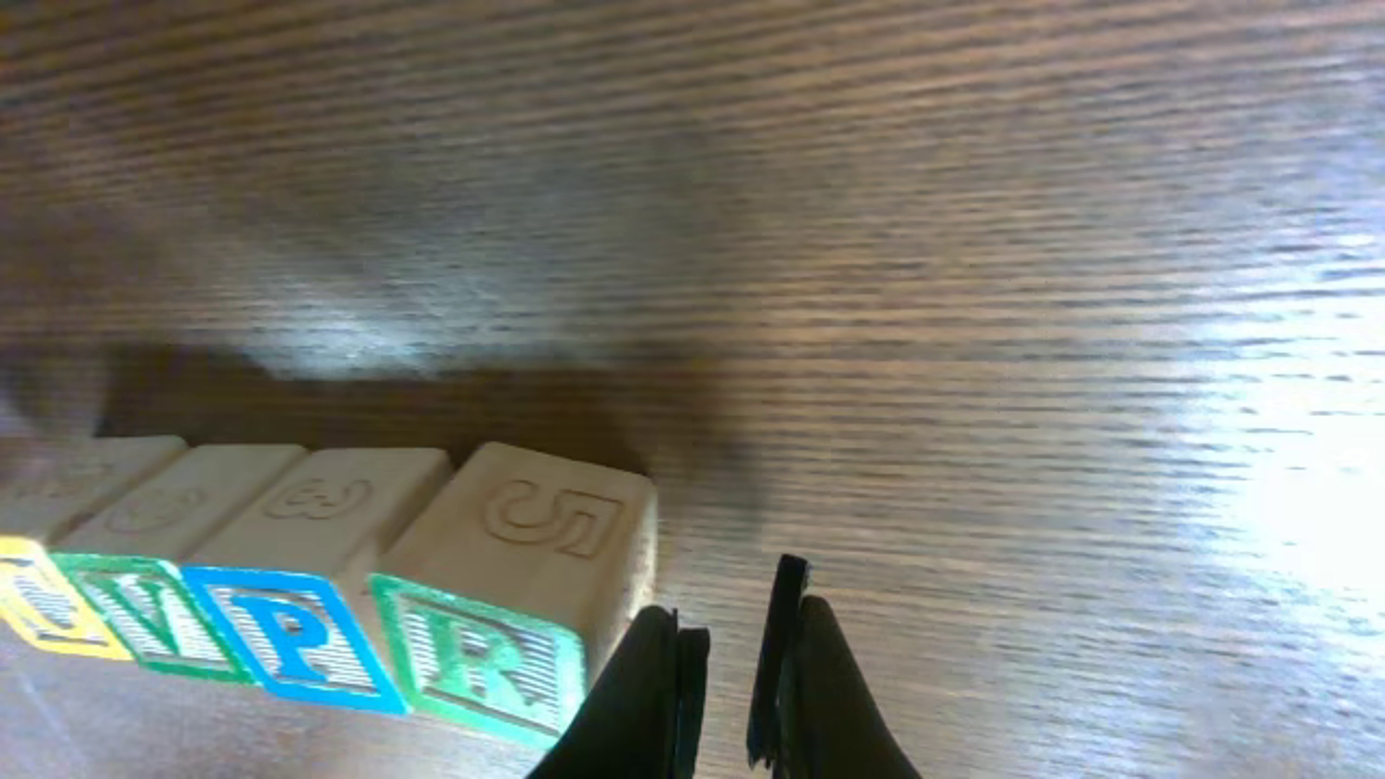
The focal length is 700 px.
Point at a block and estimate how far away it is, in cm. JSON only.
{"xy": [511, 583], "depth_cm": 9.1}
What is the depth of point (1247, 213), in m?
0.071
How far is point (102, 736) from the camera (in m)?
0.243
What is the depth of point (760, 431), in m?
0.101
